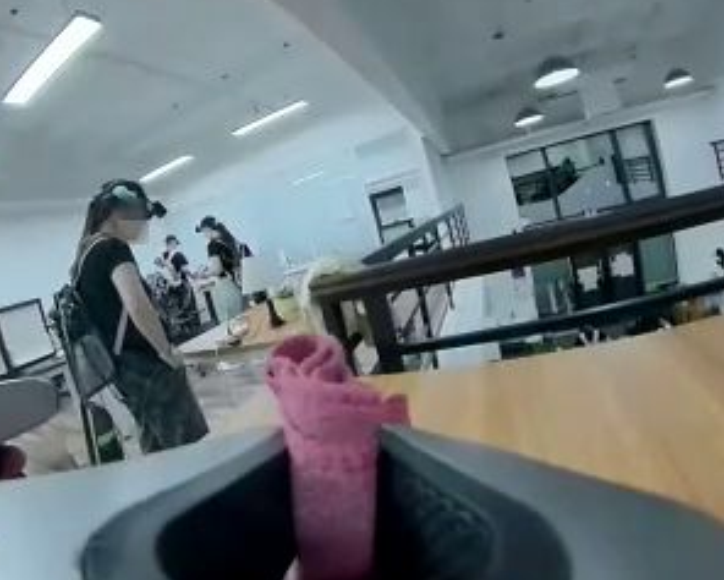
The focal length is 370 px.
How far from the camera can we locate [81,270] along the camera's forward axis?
3.802 ft

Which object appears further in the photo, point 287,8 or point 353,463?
point 287,8

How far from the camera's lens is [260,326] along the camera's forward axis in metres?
1.79

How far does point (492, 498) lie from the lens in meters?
0.07

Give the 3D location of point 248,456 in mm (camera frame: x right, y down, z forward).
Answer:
(-28, 42, 87)

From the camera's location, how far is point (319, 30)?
5.236ft

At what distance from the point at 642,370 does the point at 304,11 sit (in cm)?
181.2

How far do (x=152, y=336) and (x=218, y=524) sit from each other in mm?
1414

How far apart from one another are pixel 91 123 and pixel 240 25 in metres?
2.73

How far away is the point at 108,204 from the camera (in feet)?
3.95

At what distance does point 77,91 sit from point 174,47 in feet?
4.55

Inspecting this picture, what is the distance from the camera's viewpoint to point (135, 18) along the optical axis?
2.58 m

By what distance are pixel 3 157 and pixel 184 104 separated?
281.4 centimetres

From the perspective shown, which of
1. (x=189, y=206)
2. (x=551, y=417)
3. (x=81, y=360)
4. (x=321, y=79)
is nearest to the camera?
(x=551, y=417)

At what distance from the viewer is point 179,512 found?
63 mm

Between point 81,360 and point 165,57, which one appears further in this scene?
point 165,57

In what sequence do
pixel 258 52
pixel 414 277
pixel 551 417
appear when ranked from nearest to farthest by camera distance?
pixel 551 417 < pixel 414 277 < pixel 258 52

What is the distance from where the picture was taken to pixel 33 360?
2.03m

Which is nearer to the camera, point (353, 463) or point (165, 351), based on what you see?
point (353, 463)

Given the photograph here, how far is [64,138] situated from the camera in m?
4.16

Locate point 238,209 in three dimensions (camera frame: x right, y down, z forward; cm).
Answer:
(-210.4, -135.7, 591.7)

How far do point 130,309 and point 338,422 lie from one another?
1.40 meters

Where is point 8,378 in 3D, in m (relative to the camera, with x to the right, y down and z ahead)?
(-2.298, 0.664, 1.815)
